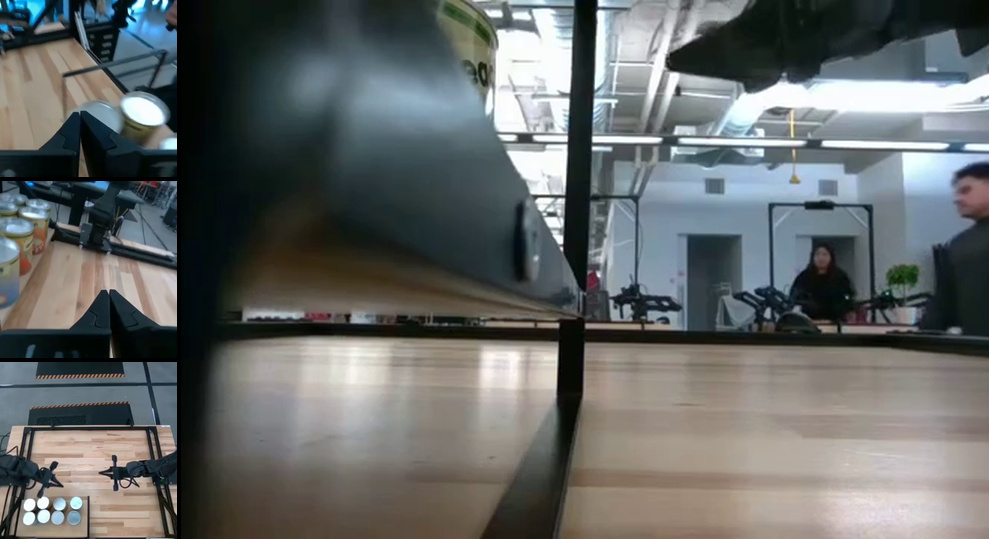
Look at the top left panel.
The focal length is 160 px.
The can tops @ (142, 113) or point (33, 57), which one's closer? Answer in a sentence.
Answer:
the can tops @ (142, 113)
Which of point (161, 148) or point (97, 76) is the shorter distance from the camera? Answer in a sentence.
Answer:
Pretty sure it's point (161, 148).
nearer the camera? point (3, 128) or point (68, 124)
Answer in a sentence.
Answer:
I'd say point (68, 124).
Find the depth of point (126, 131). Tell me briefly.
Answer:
Somewhere near 10.0 in.
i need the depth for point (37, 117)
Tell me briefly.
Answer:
Roughly 15.4 in.
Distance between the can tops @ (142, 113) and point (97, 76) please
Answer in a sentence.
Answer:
That's roughly 11.6 in.
